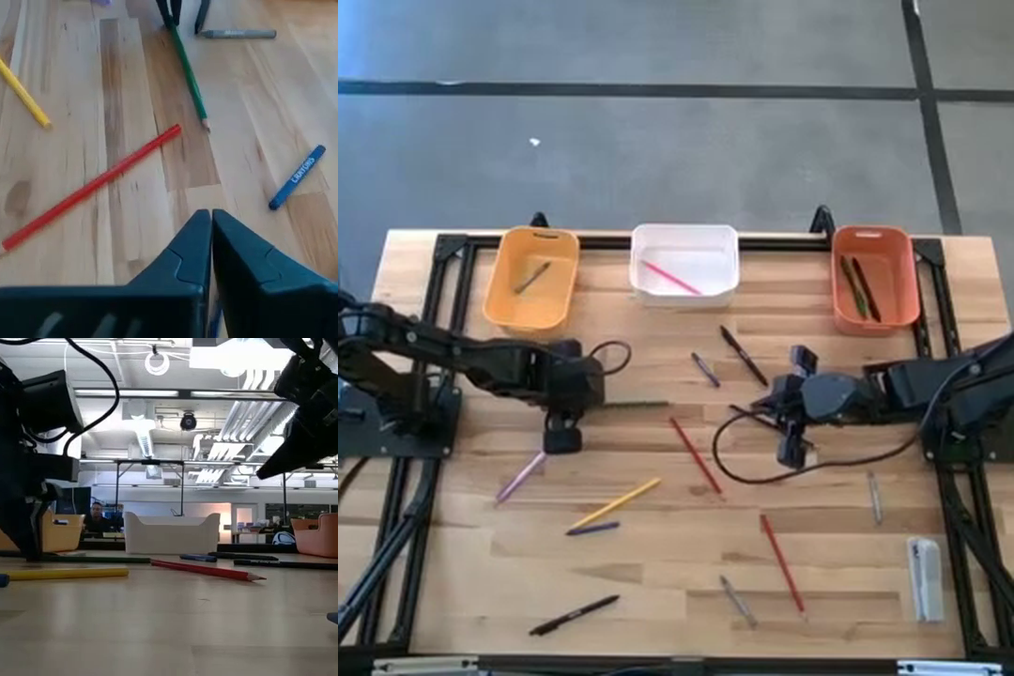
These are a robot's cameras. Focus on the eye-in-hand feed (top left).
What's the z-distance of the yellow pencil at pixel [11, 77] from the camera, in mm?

From the lens, the yellow pencil at pixel [11, 77] is about 288 millimetres away.

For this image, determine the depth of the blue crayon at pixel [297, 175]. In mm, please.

Measured from the camera, the blue crayon at pixel [297, 175] is 237 millimetres away.

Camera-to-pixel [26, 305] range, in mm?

The distance between the lens and pixel [26, 305] is 36 millimetres.

